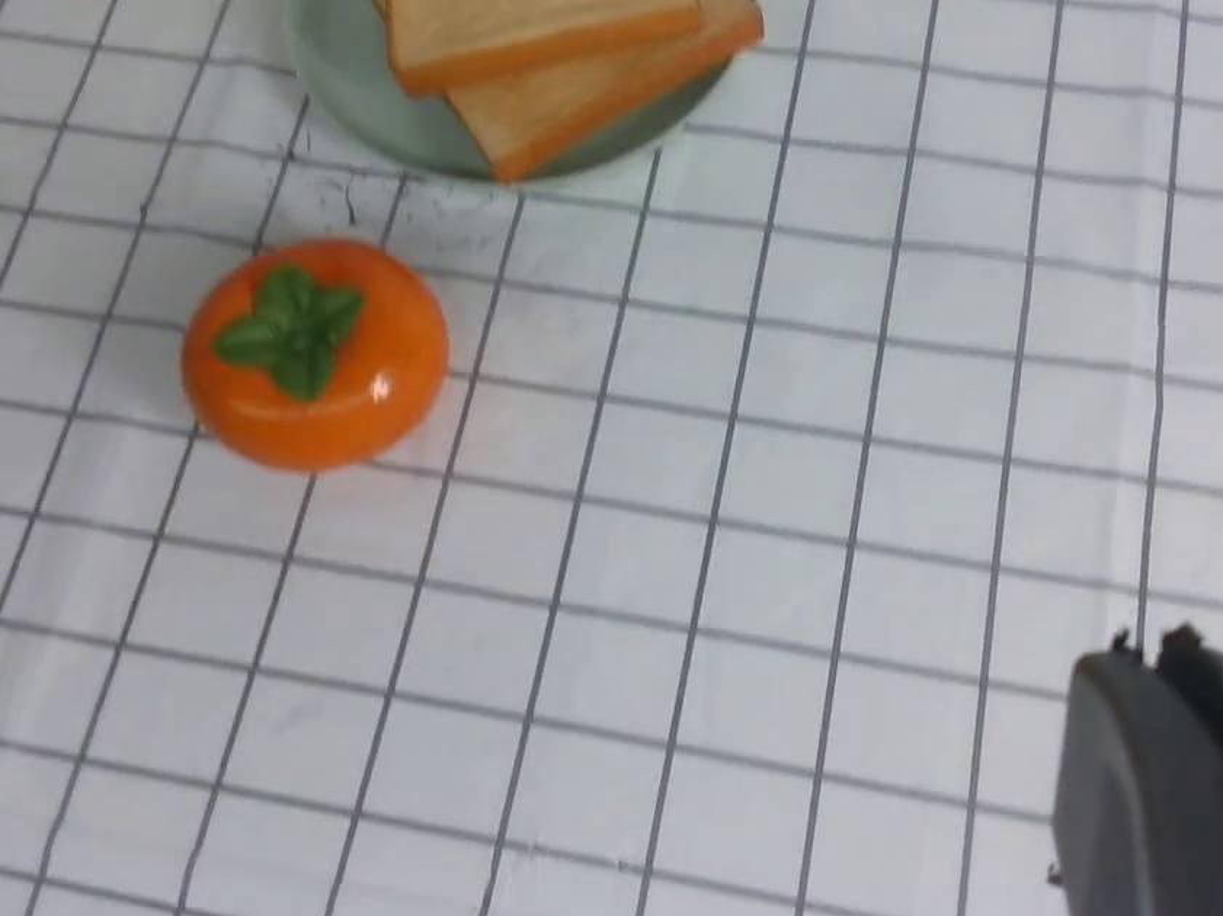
[request] If this photo were rotated 180 degrees, which side would the persimmon be on, left or right?
[reply] right
[request] Tapping the persimmon on its right edge sends it which way, away from the centre or toward the centre of the image?
[reply] away from the centre
